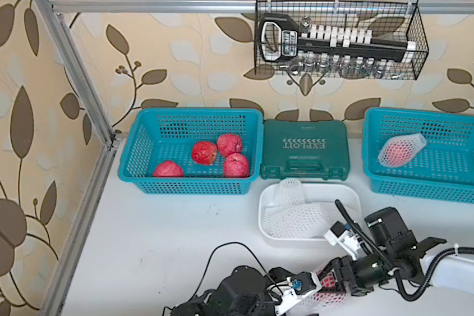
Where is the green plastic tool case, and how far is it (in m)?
(291, 149), 1.140 m
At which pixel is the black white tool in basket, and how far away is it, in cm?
(316, 47), 84.8 cm
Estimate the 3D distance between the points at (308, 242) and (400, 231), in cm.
24.0
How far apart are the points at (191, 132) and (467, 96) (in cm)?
78.9
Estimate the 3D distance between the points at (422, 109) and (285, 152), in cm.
42.4
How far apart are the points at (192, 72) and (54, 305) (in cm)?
65.9
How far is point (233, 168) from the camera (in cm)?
107.6
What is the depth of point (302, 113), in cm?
120.3
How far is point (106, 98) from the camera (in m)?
1.172
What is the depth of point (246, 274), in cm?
64.0
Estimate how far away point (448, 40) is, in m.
1.022
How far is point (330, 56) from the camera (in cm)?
89.0
